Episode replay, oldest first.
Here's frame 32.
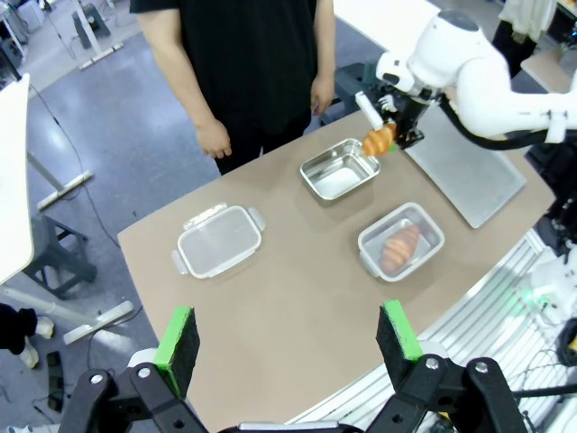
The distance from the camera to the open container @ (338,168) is 86 centimetres.
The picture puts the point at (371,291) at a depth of 71 centimetres.
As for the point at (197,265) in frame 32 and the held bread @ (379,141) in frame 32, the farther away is the point at (197,265) in frame 32.
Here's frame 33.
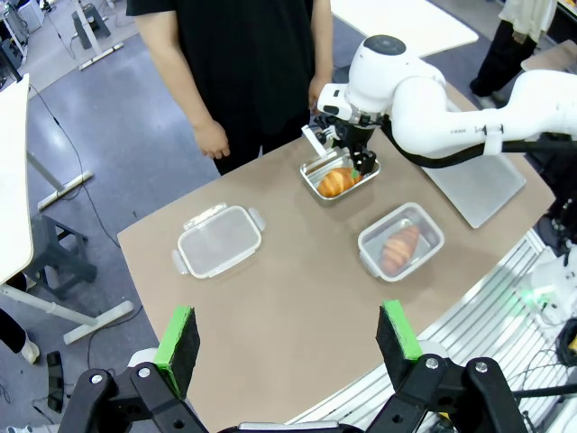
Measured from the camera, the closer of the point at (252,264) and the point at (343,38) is the point at (252,264).
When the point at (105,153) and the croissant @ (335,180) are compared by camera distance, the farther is the point at (105,153).
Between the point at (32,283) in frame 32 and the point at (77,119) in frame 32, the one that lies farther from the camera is the point at (77,119) in frame 32.
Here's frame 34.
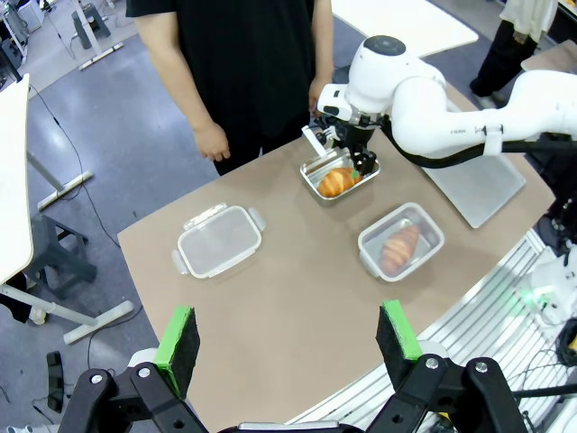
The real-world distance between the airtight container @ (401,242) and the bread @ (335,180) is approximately 22 centimetres.
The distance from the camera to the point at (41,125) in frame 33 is 222 centimetres.
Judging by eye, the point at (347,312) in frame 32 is 70 centimetres from the camera.
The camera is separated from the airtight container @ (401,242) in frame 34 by 74 centimetres.
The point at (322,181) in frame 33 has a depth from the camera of 80 centimetres.
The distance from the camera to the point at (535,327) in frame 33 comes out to 78 centimetres.
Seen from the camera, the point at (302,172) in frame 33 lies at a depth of 79 centimetres.
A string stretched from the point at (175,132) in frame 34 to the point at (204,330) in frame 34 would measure 174 centimetres.
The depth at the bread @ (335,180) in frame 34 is 79 centimetres.
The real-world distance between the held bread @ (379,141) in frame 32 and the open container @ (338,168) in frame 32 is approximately 22 centimetres.
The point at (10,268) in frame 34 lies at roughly 74 centimetres from the camera.
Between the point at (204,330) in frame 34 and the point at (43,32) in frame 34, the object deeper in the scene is the point at (43,32) in frame 34.
